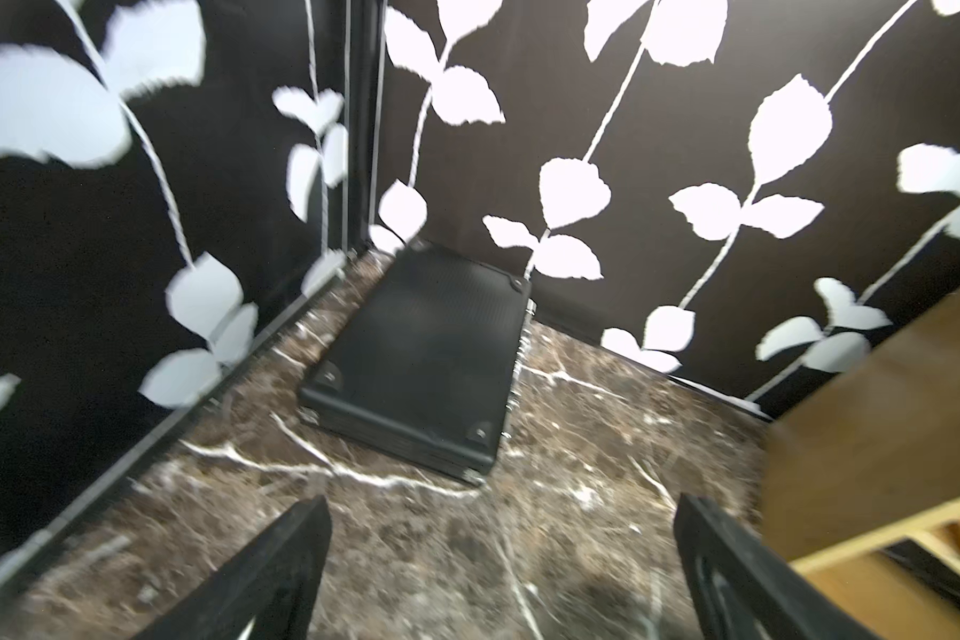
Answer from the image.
**How far from the camera would you say the black case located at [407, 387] is?
Options: 37cm | 9cm | 18cm**
37cm

**L/R offset to the black case from the tips?
Options: right 10cm | left 10cm**
left 10cm

